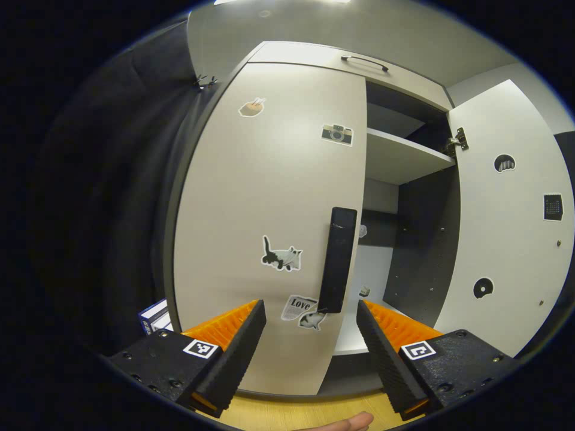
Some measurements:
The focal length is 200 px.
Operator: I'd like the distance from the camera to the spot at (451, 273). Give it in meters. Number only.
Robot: 0.260
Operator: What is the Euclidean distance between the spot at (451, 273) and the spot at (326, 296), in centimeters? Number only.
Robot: 28.7
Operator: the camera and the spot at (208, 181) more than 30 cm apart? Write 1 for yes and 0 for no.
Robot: 0
